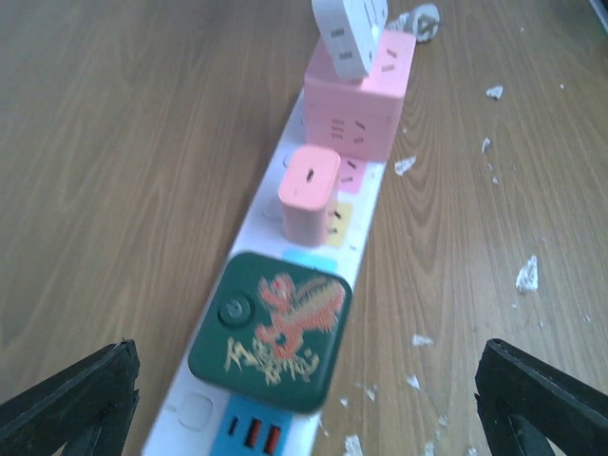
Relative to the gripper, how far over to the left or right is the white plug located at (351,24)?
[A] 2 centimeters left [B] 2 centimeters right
B
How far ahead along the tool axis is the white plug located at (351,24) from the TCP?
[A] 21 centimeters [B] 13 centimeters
B
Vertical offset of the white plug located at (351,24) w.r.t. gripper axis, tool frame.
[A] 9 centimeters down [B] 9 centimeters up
B
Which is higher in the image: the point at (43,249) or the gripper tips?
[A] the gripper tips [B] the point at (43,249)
B
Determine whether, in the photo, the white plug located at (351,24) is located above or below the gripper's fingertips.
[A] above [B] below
A
